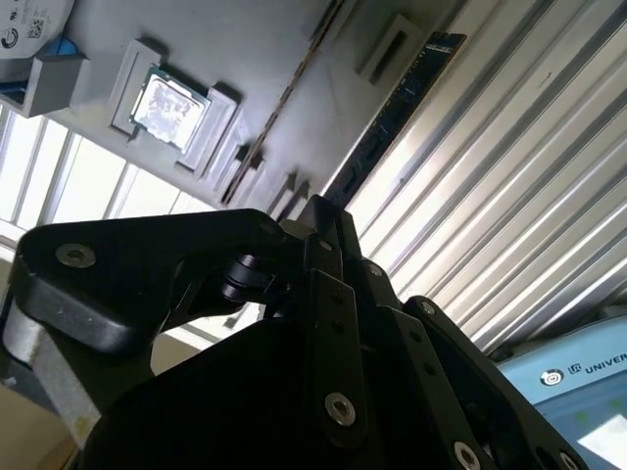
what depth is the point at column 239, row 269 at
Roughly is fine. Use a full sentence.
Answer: The camera sees the point at column 239, row 269 at a depth of 104 millimeters.
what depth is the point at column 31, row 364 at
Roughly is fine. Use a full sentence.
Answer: The camera sees the point at column 31, row 364 at a depth of 71 millimeters.
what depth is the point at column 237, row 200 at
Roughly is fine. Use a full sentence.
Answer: The camera sees the point at column 237, row 200 at a depth of 241 millimeters.
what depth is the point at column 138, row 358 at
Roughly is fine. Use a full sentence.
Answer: The camera sees the point at column 138, row 358 at a depth of 70 millimeters.
